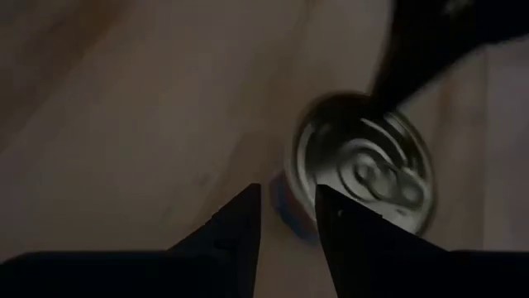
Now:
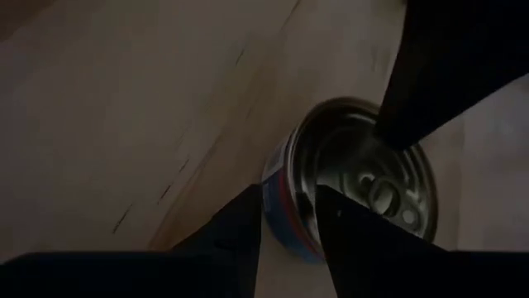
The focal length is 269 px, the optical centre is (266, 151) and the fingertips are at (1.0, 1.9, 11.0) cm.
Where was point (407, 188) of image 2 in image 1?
[405, 166]
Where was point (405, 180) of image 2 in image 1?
[402, 160]
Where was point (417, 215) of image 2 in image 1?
[417, 191]
